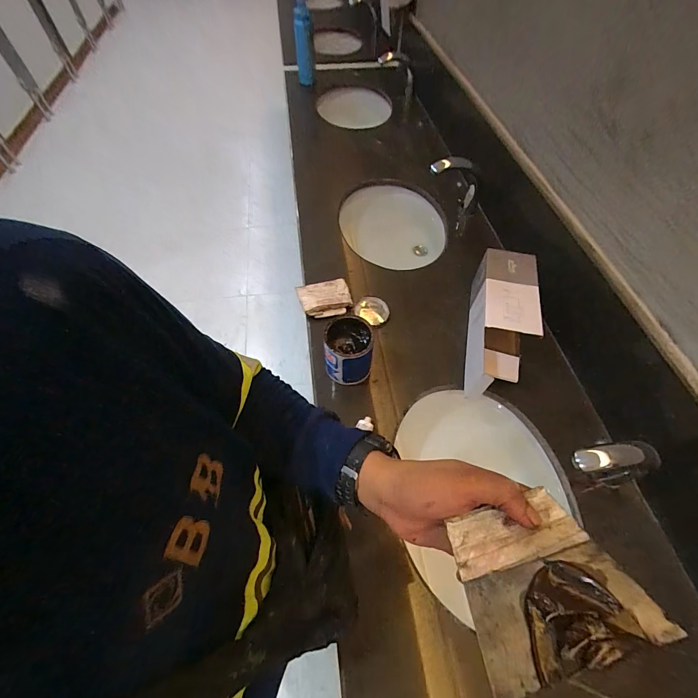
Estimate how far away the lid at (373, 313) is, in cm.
86.0
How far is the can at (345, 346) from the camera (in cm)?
71.6
